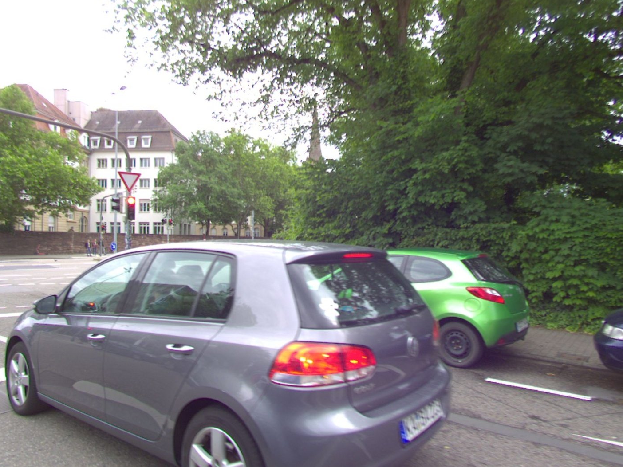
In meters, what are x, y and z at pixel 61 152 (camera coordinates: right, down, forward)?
(-26.05, -8.19, 44.68)

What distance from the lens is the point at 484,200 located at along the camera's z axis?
30.7ft

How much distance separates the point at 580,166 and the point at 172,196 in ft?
171

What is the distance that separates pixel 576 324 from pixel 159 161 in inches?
2610

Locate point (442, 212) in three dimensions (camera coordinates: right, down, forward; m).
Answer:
(2.86, -0.45, 9.90)

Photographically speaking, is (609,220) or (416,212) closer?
(609,220)

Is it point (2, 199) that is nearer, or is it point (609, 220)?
point (609, 220)

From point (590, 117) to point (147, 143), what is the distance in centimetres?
6736

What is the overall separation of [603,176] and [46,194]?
42.8 metres

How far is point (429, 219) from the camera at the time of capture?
388 inches

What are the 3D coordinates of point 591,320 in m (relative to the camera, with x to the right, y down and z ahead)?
(4.75, 1.44, 7.80)

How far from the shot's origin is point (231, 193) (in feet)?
192

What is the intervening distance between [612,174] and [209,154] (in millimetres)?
53174

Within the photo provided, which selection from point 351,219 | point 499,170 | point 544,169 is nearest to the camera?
point 544,169

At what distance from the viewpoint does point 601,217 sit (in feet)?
25.9

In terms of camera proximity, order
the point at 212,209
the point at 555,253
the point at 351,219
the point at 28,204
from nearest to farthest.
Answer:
the point at 555,253
the point at 351,219
the point at 28,204
the point at 212,209

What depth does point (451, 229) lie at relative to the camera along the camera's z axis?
9431 mm

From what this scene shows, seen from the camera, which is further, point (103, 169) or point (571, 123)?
point (103, 169)

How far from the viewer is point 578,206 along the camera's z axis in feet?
27.2

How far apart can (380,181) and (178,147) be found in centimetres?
5668

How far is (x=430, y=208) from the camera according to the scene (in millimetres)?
9959

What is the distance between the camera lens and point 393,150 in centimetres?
1024

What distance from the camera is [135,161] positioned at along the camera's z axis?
66783 millimetres
